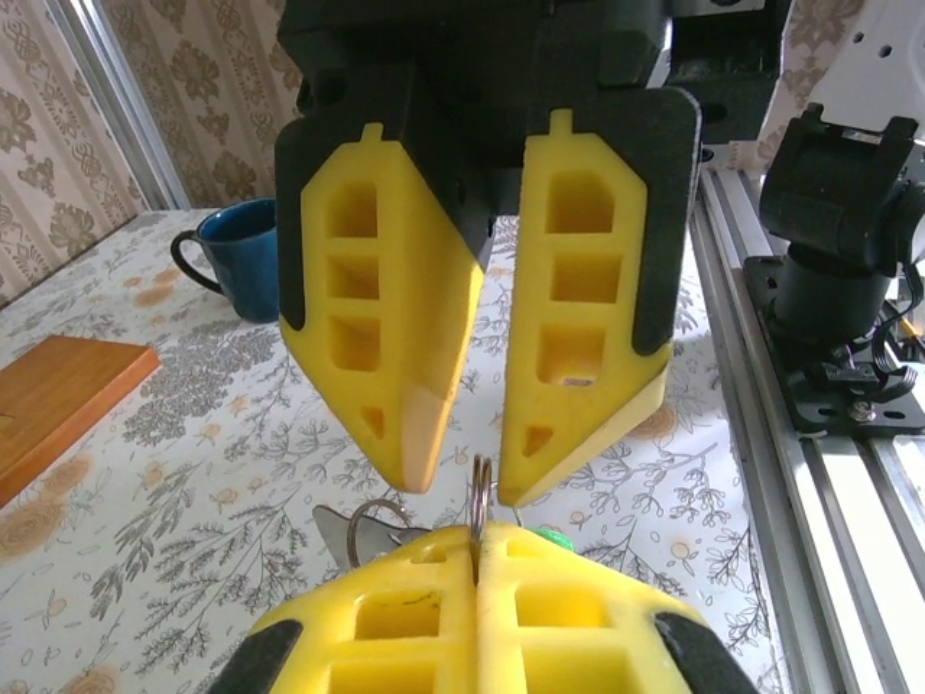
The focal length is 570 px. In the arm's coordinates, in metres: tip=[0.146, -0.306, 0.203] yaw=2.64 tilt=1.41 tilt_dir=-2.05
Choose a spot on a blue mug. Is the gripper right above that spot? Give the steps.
Blue mug: at (249, 285)
Where the gripper would land: below the image
Error right in the image ≈ -0.209 m
Error up in the image ≈ 0.365 m
Image right, in the arm's axes = (cos(yaw), sin(yaw)) = (cos(2.64), sin(2.64)) = (-0.877, 0.481)
Image up, in the arm's axes = (-sin(yaw), cos(yaw)) = (-0.481, -0.877)
Move = error right · image right + error up · image up = -0.209 · (-0.877, 0.481) + 0.365 · (-0.481, -0.877) = (0.008, -0.421) m
New position = tip + move = (0.146, -0.306) + (0.008, -0.421) = (0.154, -0.727) m
Distance to move = √(0.008² + (-0.421)²) = 0.421 m
Lined up (within 0.02 m)? 0.421 ≥ 0.02, so no
